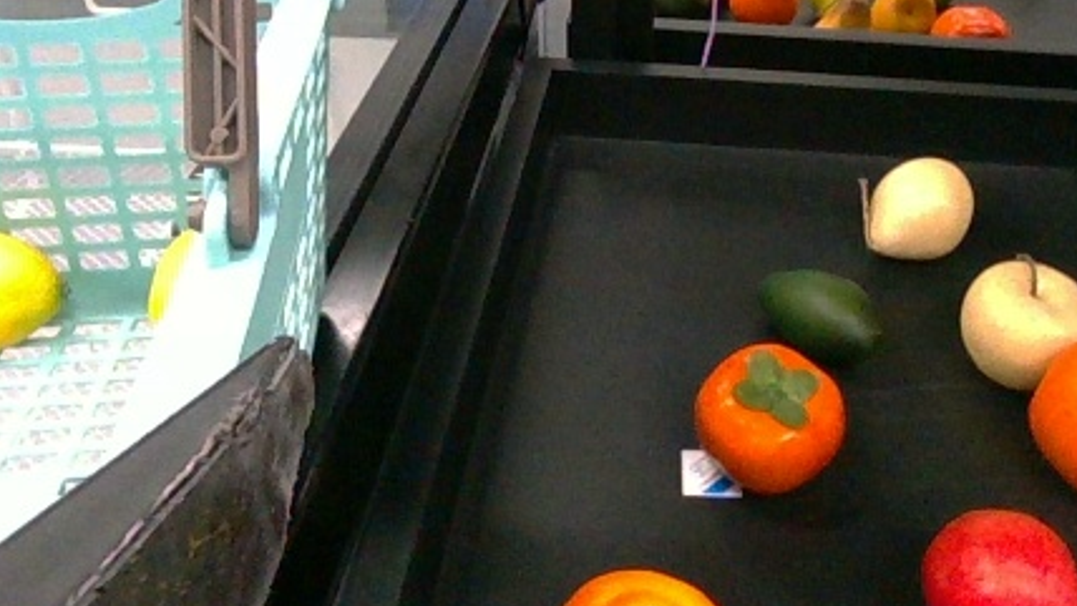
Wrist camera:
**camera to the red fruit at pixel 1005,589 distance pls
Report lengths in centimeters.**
47.8cm

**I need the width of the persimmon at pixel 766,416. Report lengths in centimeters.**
8.2cm

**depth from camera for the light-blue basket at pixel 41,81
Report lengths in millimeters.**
451mm

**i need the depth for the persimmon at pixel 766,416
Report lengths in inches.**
22.7in

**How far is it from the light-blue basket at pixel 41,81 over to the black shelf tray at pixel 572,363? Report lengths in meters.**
0.374m

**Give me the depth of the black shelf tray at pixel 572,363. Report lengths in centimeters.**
69.1cm

